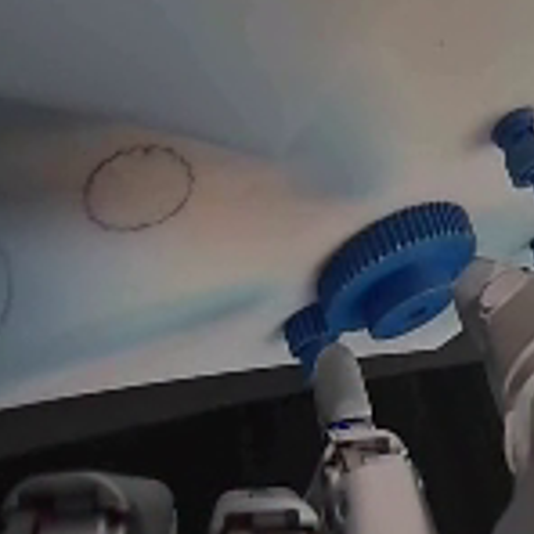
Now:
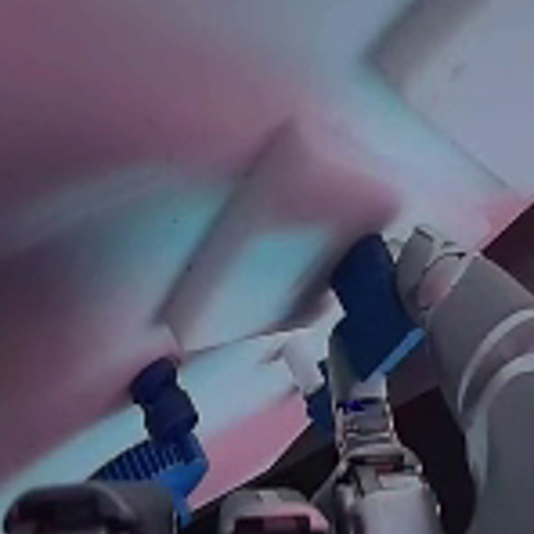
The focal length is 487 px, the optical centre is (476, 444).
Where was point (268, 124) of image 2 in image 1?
out of view
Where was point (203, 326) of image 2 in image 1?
out of view
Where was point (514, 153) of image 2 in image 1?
out of view
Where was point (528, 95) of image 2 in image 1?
out of view
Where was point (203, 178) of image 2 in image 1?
out of view
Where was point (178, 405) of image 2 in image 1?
out of view
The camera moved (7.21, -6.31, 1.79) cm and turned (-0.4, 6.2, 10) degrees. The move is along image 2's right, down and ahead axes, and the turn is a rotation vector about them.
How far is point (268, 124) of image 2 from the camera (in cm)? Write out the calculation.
In image 1: out of view, so can't triangulate
Estimated depth ~ 7.7 cm
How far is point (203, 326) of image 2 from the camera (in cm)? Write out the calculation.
In image 1: out of view, so can't triangulate
Estimated depth ~ 10.1 cm
